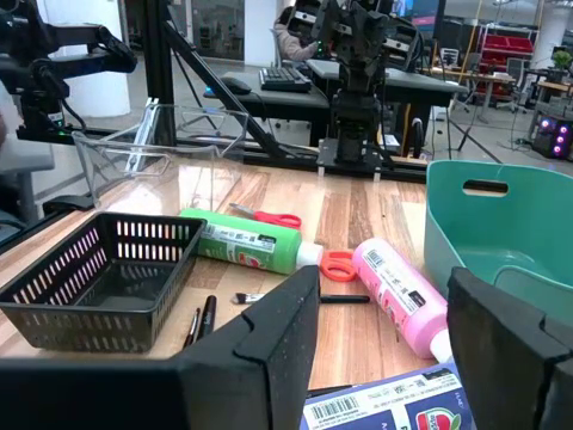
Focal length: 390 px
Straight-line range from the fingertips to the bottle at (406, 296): 9 inches.
